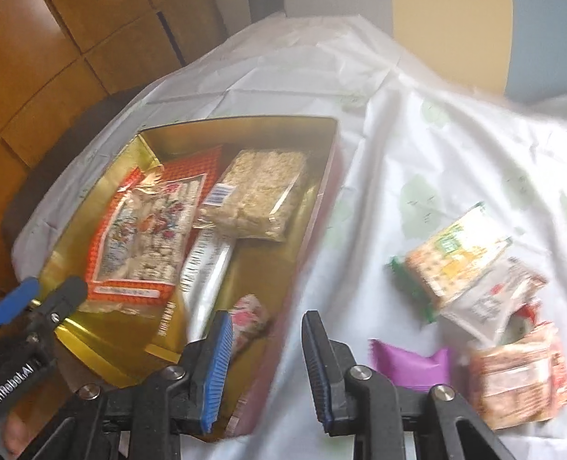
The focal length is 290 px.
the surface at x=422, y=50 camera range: 25.6 inches
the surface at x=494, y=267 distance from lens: 7.0 inches
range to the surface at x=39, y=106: 22.3 inches
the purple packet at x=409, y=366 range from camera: 5.5 inches
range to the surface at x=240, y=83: 17.1 inches
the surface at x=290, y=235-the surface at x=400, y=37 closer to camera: the surface at x=290, y=235
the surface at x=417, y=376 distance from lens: 5.3 inches
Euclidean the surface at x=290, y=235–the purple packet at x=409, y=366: 5.5 inches
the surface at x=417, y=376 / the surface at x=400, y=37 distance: 35.0 inches
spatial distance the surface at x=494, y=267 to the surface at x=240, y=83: 17.6 inches
